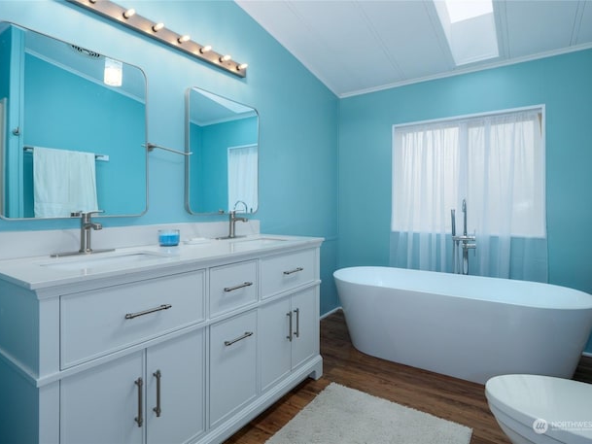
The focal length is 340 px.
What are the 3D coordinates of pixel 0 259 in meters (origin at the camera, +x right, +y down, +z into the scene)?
(-1.15, 0.15, 1.35)

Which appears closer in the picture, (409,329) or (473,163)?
(409,329)

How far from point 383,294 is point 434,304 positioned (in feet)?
1.12

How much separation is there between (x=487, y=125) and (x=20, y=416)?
3497 millimetres

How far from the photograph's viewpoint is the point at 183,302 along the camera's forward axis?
1386mm

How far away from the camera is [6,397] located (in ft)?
3.76

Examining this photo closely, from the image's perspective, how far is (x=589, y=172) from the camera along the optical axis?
2616 millimetres

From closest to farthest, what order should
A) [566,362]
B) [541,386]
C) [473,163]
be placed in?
[541,386] < [566,362] < [473,163]

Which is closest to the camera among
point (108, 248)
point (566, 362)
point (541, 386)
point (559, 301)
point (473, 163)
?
point (541, 386)

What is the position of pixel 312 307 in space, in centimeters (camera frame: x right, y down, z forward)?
(11, 56, 224)

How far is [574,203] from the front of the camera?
8.76ft

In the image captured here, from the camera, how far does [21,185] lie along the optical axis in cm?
141

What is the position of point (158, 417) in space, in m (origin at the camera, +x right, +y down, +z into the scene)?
(-0.52, 0.74, 1.30)

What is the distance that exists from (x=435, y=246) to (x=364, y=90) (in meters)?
1.75

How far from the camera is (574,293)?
93.4 inches

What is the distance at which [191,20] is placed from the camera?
7.02 feet

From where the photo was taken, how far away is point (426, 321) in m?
2.35

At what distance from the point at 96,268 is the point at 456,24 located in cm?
305

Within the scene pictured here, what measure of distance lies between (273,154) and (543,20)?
7.04 feet

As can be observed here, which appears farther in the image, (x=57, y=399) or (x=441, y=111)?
(x=441, y=111)

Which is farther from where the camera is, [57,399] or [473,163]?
[473,163]

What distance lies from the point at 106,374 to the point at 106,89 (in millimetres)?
1313

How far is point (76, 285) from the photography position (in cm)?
104
